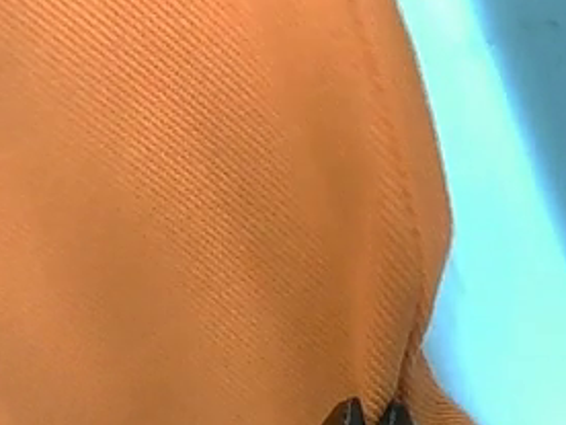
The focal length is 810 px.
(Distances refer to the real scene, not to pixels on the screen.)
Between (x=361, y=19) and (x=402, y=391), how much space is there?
0.07 meters

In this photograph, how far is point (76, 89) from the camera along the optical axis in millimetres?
154

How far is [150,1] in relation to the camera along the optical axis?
0.491 feet

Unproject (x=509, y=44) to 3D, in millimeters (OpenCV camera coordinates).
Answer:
(44, -33, 158)

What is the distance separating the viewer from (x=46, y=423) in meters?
0.17

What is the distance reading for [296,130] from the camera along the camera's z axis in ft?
0.49

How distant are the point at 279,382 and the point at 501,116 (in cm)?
6.9

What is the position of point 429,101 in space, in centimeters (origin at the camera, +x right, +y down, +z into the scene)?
(2.9, -2.1, 15.8)

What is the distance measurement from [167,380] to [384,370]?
46mm

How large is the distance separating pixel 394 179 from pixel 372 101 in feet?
0.05

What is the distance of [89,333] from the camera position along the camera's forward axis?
0.16 meters

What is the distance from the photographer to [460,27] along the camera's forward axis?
6.16 inches

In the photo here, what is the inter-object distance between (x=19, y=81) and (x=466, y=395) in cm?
10.6

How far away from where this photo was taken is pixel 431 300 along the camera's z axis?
14.7cm

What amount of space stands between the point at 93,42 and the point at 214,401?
70 mm

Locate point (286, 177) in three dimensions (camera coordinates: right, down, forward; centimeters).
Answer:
(0.1, -0.6, 15.2)

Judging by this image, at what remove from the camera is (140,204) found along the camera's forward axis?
156mm

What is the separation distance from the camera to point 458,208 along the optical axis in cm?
16.2
